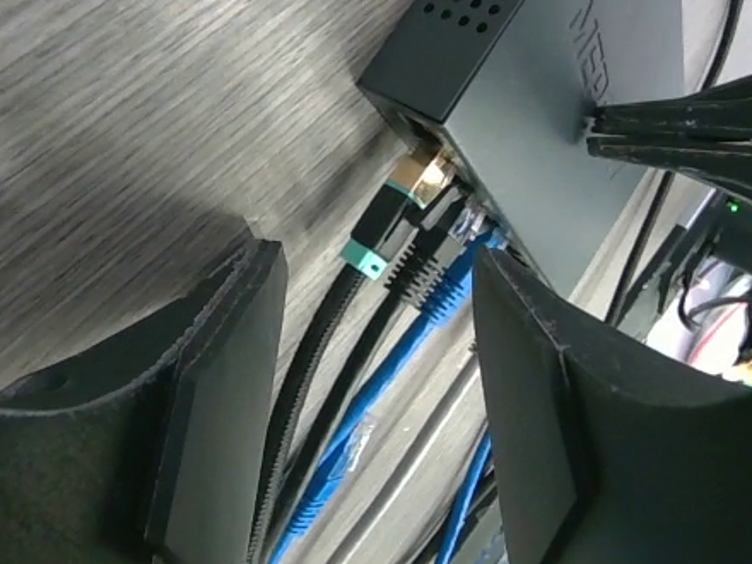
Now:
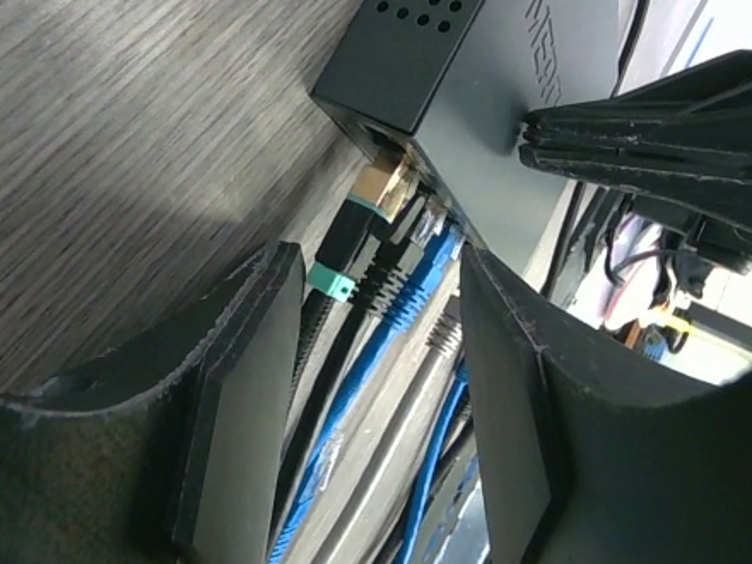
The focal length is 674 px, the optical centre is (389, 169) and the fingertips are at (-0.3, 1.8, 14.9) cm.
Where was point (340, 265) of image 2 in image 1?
[372, 243]
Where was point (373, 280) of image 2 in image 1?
[409, 269]
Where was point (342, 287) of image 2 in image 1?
[372, 265]
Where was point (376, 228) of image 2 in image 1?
[409, 212]
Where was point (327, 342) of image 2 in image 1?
[359, 324]
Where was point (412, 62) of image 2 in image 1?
[450, 58]
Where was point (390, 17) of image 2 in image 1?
[434, 18]
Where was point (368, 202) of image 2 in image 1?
[403, 188]
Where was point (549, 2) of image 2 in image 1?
[597, 16]
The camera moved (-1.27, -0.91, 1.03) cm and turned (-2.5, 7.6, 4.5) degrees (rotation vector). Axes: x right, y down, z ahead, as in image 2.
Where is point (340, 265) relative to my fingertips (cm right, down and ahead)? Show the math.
In image 1: (372, 243)
Lens distortion: small
Without the rotation = (372, 243) rotated by (2.5, -7.6, -4.5) degrees = (287, 219)
Parallax in x = 287 - 340 = -53 px
Pixels from centre = 287 - 389 = -102 px
Depth = (focal length × move right - pixels from centre × move ahead) / parallax = (674 × (-1.27) - (-102) × 1.03) / (-53) = (-855.98 - (-105.06)) / (-53) = -750.92 / (-53) = 14.2 cm
Right of the camera = (x - centre x) × depth / focal length = (340 - 389) × 14.2 / 674 = -1.0 cm
Down from the camera = (y - centre y) × depth / focal length = (265 - 169) × 14.2 / 674 = 2.0 cm
From the fingertips = (right, down, depth) - fingertips = (-1.0, 2.0, 14.2) - (-0.3, 1.8, 14.9) = (-0.7, 0.2, -0.7) cm
Is that point where the fingertips would close? yes
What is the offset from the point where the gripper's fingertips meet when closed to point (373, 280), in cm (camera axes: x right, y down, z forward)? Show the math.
In image 1: (409, 269)
Lens distortion: small
Without the rotation = (409, 269) rotated by (2.5, -7.6, -4.5) degrees = (326, 241)
Parallax in x = 326 - 373 = -47 px
Pixels from centre = 326 - 389 = -63 px
Depth = (focal length × move right - pixels from centre × move ahead) / parallax = (674 × (-1.27) - (-63) × 1.03) / (-47) = (-855.98 - (-64.89)) / (-47) = -791.09 / (-47) = 16.8 cm
Right of the camera = (x - centre x) × depth / focal length = (373 - 389) × 16.8 / 674 = -0.4 cm
Down from the camera = (y - centre y) × depth / focal length = (280 - 169) × 16.8 / 674 = 2.8 cm
From the fingertips = (right, down, depth) - fingertips = (-0.4, 2.8, 16.8) - (-0.3, 1.8, 14.9) = (-0.1, 1.0, 1.9) cm
Is that point where the fingertips would close? no
